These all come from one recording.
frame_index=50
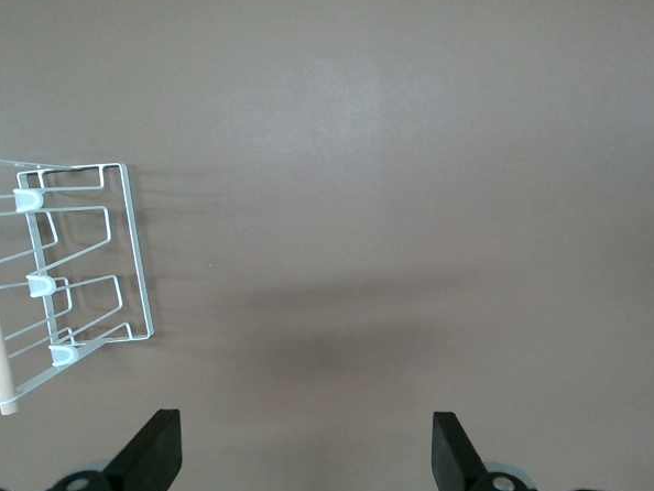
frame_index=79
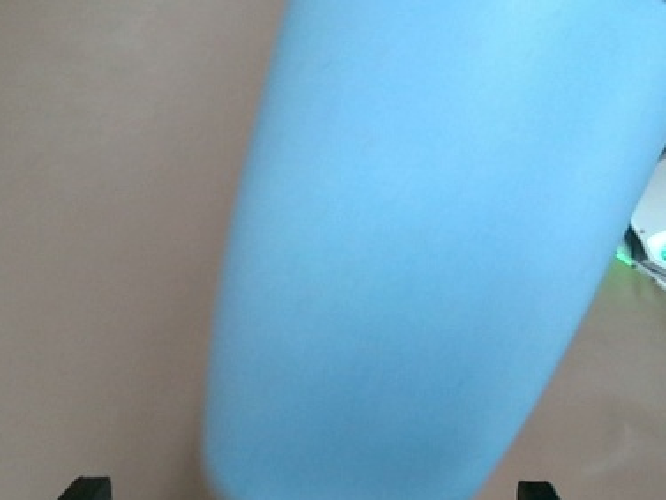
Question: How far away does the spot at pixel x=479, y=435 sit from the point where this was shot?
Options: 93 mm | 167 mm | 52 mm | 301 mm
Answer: 167 mm

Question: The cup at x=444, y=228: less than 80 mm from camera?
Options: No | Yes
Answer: No

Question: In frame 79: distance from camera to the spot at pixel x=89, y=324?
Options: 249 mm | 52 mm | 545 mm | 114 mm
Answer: 545 mm

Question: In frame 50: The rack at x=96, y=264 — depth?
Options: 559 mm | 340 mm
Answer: 559 mm

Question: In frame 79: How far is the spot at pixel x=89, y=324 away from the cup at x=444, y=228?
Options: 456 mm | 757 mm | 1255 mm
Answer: 456 mm

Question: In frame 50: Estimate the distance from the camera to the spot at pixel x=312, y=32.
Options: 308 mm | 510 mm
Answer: 510 mm

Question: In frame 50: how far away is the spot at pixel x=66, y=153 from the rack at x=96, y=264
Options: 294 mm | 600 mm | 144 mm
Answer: 144 mm

